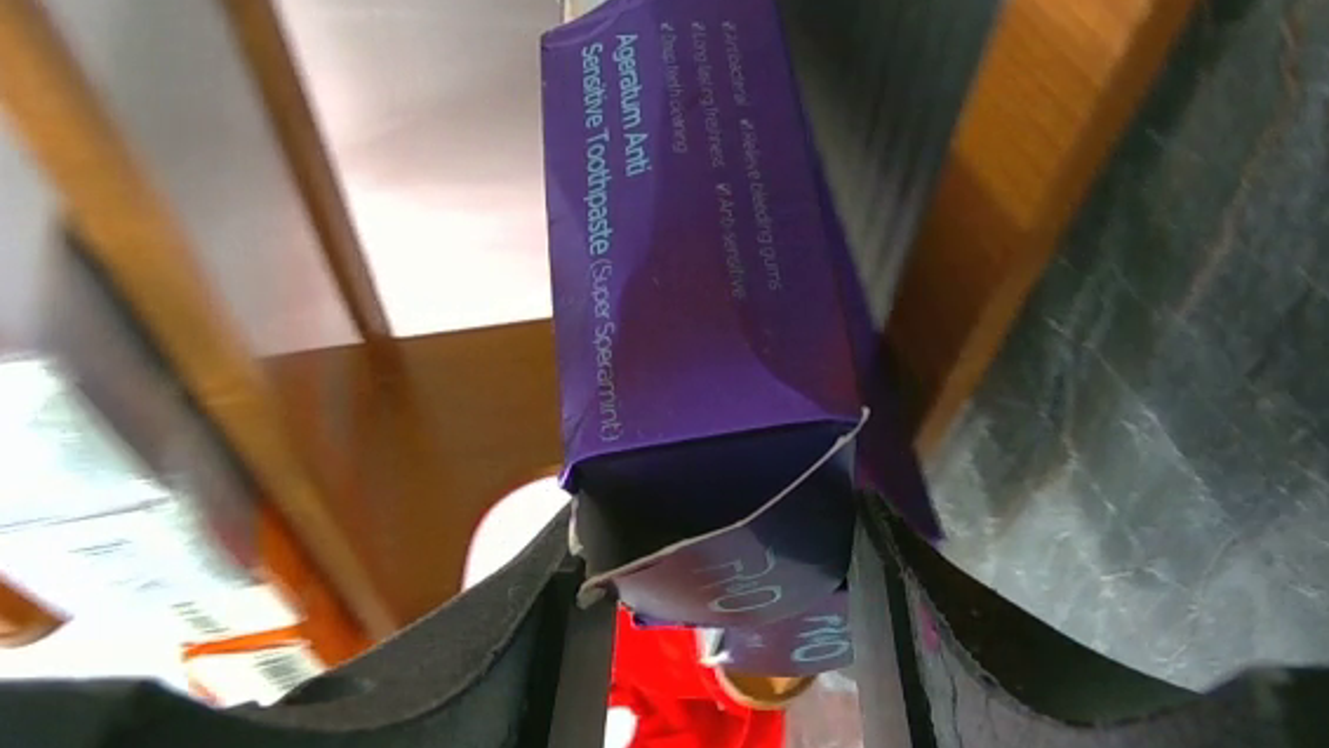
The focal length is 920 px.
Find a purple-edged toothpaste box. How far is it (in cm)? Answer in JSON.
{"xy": [713, 330], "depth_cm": 11.3}
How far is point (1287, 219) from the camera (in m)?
0.11
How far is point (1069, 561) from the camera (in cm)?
17.4
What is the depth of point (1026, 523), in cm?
18.7
